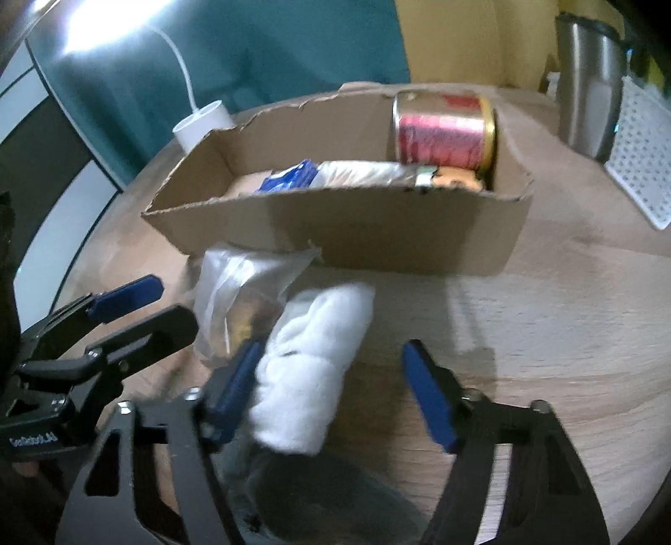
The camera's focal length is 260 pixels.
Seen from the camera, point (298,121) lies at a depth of 20 cm.
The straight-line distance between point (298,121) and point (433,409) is 23 cm.
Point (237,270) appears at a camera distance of 12 cm.
